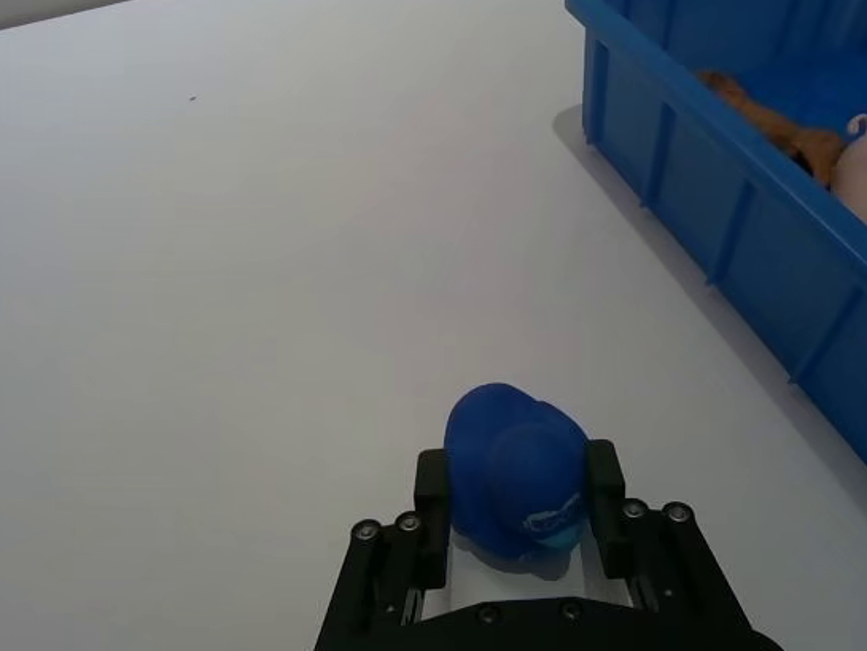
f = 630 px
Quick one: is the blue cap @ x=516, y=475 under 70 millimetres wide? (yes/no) Yes
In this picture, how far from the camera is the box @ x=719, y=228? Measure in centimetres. 21.6
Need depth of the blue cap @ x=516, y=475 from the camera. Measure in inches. 5.8
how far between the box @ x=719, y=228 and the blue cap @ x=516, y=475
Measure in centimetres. 11.7
